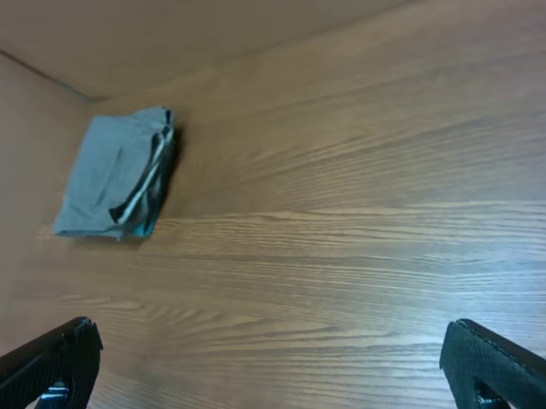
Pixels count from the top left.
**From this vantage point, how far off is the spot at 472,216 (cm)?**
44.4 cm

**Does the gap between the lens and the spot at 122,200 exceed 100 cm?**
no

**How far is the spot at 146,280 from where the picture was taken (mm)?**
676 mm

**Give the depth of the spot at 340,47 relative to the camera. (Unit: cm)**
66.0 cm

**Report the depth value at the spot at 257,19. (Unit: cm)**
70.3 cm

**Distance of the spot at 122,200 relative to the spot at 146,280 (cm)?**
15.2 cm

